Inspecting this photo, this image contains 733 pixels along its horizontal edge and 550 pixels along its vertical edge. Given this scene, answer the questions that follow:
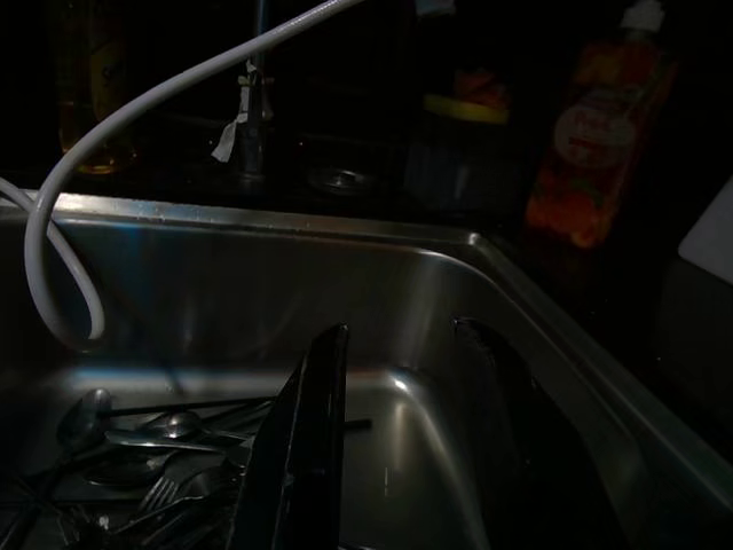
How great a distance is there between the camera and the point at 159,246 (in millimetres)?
467

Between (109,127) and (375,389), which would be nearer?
(109,127)

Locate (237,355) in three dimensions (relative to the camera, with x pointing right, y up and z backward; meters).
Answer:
(-0.150, -0.109, -0.539)

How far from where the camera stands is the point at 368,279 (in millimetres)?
521

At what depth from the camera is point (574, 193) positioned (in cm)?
49.9

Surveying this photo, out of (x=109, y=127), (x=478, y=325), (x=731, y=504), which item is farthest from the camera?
(x=109, y=127)

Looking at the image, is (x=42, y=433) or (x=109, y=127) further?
(x=42, y=433)

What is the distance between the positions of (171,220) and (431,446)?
0.364 m

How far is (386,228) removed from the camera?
1.718 feet

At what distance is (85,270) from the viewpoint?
1.398ft

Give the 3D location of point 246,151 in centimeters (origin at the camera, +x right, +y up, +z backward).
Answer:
(-12.7, 11.8, -49.5)

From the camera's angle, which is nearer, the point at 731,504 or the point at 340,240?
the point at 731,504

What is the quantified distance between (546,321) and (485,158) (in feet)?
0.745

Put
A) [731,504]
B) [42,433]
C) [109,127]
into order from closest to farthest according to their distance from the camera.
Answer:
[731,504] < [109,127] < [42,433]

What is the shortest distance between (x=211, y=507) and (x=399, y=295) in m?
0.282

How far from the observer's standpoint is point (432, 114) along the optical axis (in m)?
0.532

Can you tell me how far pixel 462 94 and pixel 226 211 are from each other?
28.8 centimetres

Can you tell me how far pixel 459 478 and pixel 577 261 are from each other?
252mm

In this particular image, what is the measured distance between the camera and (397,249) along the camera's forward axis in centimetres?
51.2

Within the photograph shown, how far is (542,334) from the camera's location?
0.387m

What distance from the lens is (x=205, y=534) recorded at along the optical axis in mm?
399

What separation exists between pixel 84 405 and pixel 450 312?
0.394m

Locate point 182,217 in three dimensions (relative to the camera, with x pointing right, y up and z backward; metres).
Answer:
(-0.188, 0.046, -0.473)
